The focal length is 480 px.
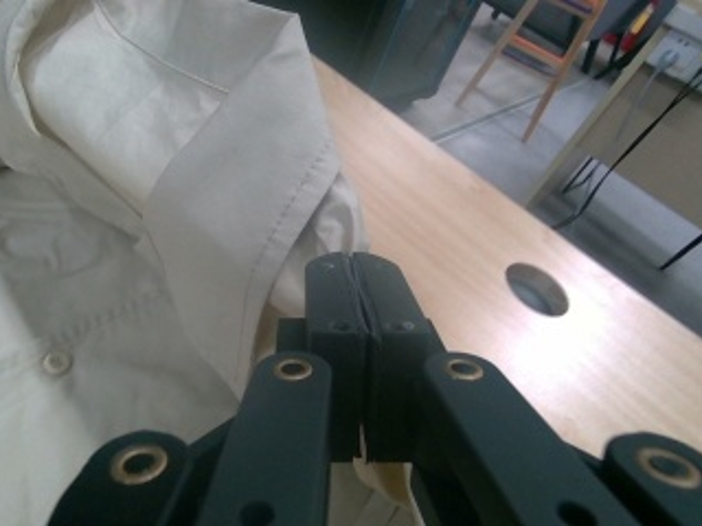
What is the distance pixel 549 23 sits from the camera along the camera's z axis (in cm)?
257.4

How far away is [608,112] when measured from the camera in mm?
1366

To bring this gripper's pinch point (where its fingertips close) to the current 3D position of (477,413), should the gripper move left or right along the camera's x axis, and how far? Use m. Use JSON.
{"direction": "right", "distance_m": 0.018}

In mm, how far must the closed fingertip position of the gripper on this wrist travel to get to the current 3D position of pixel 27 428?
150

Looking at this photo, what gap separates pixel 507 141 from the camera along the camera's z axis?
7.057ft

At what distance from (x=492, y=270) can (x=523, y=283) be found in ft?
0.082

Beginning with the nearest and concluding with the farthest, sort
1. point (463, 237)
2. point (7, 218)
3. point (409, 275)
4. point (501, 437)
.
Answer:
point (501, 437), point (7, 218), point (409, 275), point (463, 237)

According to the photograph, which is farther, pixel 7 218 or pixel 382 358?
pixel 7 218

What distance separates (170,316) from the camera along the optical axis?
0.220 metres

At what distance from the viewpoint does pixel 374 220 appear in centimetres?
34.6

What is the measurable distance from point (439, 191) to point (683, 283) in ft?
5.920

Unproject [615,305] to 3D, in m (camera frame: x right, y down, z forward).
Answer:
(0.198, 0.032, 0.377)

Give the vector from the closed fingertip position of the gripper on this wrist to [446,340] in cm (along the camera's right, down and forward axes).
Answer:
(5.8, 4.0, 17.8)

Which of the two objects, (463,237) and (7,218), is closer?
(7,218)

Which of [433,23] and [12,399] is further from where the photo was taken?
[433,23]

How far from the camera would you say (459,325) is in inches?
11.96

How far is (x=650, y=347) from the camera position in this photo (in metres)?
0.357

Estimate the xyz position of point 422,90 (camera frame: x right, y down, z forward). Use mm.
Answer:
(293, -719, 2019)

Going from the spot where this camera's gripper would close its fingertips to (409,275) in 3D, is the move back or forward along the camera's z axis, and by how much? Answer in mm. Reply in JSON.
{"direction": "forward", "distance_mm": 206}

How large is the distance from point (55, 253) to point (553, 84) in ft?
7.410

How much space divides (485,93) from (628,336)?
2.322 metres

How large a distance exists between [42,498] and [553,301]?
32.6cm

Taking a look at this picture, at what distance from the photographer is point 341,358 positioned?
0.078 metres

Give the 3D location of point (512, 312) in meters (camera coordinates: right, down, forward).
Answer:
(0.107, 0.033, 0.331)

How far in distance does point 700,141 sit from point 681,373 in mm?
1190

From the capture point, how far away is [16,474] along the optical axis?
0.534 ft

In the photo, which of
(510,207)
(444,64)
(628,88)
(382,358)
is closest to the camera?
(382,358)
